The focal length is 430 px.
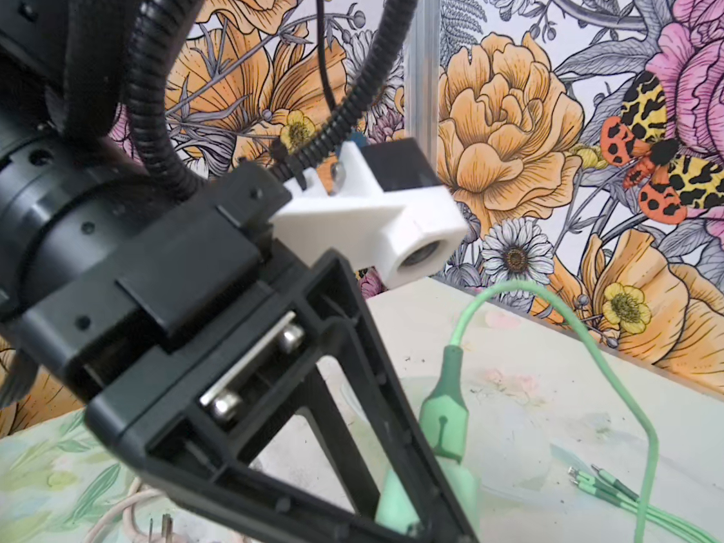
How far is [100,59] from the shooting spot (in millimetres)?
109

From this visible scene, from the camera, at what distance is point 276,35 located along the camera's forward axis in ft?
1.988

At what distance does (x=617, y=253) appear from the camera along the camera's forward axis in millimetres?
569

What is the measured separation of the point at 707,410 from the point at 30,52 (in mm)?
588

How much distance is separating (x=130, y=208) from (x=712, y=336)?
59.9 centimetres

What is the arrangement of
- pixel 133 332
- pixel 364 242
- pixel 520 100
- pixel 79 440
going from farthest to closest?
pixel 520 100
pixel 79 440
pixel 364 242
pixel 133 332

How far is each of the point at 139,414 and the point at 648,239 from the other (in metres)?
0.597

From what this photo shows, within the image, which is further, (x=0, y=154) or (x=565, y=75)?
(x=565, y=75)

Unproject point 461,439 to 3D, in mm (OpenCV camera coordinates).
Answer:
(28, 46, 123)

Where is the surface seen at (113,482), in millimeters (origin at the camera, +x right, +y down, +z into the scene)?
(-246, 194, 395)

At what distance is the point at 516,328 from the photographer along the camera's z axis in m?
0.620

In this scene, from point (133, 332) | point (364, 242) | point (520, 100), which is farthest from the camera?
point (520, 100)

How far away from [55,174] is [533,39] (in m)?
0.629

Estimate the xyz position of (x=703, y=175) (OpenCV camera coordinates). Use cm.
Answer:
(35.2, -9.0, 48.3)

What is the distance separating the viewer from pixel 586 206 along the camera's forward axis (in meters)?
0.591

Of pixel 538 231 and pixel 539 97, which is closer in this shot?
pixel 539 97

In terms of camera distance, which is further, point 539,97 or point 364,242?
point 539,97

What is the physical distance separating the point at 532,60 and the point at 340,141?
0.539 m

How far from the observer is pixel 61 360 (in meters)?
0.075

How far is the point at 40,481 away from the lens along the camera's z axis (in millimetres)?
401

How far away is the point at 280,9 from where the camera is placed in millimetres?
601

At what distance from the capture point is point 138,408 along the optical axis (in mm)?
79

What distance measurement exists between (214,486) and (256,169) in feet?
0.223
